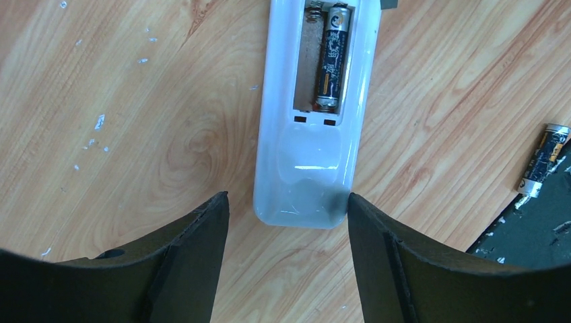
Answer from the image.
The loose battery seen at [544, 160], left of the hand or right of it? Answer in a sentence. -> Measured against the claw, the loose battery seen at [544, 160] lies right.
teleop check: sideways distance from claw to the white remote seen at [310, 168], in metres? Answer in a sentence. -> To line the gripper up with the white remote seen at [310, 168], it needs to move 0.011 metres right.
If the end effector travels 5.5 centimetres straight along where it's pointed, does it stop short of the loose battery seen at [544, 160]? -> No
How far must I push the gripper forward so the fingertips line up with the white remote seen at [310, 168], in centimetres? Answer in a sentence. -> The approach-axis offset between the TCP and the white remote seen at [310, 168] is 0.7 centimetres.
